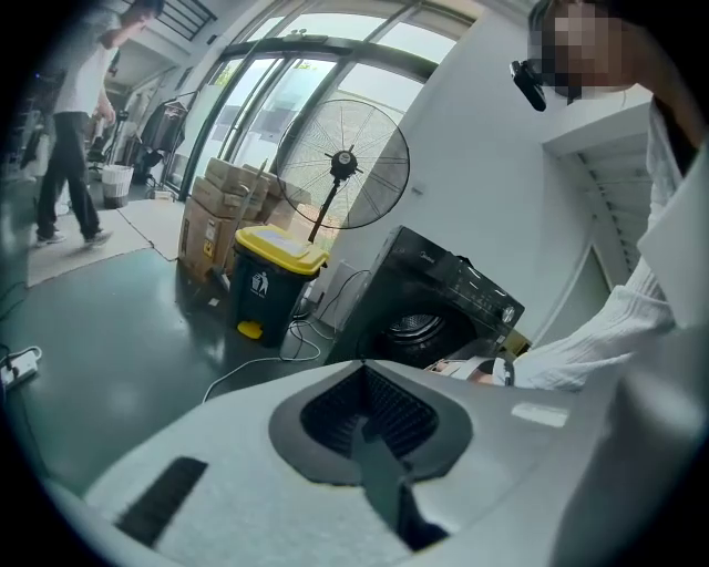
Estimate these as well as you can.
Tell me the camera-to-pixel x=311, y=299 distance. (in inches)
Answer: About 56.1 in.
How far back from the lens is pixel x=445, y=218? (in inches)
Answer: About 45.4 in.
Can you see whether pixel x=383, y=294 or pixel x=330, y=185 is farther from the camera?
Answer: Pixel x=330, y=185.
